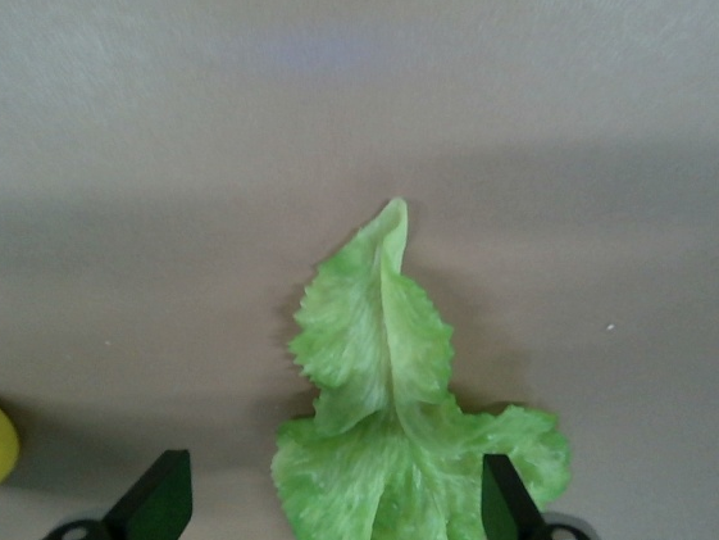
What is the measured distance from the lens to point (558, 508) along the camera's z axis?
8.85 inches

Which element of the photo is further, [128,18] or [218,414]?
[218,414]

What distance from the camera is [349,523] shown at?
0.19 metres

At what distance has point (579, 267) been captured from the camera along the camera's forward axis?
187 millimetres

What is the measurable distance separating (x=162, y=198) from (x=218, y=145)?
0.03 metres

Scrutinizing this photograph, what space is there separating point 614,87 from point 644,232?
0.179 feet

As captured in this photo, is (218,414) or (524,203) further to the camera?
(218,414)

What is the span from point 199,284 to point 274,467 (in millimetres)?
79

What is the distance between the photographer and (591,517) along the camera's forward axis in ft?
0.74

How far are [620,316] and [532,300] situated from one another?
1.48 inches

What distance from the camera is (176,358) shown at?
0.647 ft

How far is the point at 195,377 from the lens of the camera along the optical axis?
200 millimetres

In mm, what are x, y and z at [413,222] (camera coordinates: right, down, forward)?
(20, -17, 181)

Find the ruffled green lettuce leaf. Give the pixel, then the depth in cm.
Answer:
(396,475), 19.8 cm

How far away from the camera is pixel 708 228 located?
0.602ft

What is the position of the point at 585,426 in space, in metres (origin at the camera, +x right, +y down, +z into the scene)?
(0.098, 0.068, 0.210)

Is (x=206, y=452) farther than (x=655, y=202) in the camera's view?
Yes

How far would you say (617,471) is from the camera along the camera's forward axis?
218 millimetres
